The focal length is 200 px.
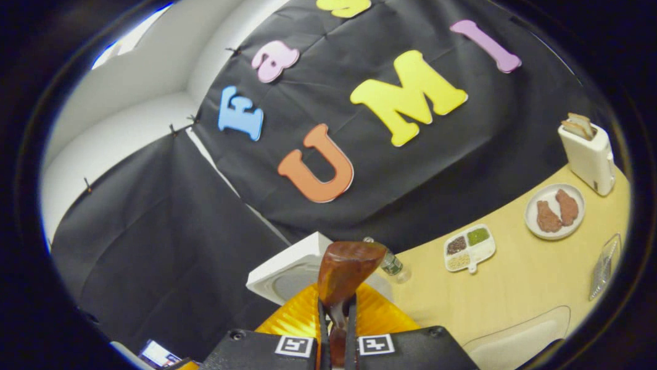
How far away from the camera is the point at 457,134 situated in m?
0.565

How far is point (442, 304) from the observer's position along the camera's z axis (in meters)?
0.363

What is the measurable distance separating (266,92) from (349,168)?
0.541 m

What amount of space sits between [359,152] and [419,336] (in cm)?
72.2

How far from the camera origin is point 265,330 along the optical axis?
6.6 centimetres

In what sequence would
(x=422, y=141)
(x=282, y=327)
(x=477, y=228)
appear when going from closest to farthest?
(x=282, y=327), (x=477, y=228), (x=422, y=141)

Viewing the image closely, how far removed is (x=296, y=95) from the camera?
0.739 metres

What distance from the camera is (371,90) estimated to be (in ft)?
2.104

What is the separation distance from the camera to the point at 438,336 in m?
0.048

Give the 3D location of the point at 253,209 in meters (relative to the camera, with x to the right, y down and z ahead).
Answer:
(-0.382, 0.133, 0.952)

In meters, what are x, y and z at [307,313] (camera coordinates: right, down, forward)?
(-0.012, 0.076, 0.084)

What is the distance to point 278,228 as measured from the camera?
968 millimetres

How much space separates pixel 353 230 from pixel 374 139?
1.471 feet

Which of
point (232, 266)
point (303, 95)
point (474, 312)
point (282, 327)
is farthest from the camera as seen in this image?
point (232, 266)

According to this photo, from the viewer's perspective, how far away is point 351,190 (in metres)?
0.801

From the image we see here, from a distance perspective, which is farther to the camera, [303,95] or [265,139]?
[265,139]

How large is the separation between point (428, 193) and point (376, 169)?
0.730 feet

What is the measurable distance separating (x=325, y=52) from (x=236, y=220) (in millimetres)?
927

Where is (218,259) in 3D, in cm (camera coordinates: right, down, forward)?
(-56.5, 41.3, 83.5)

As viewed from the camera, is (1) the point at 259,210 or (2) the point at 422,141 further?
(1) the point at 259,210

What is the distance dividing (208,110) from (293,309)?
47.24 inches

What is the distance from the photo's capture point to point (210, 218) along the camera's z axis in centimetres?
85.1

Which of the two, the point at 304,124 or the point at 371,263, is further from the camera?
the point at 304,124
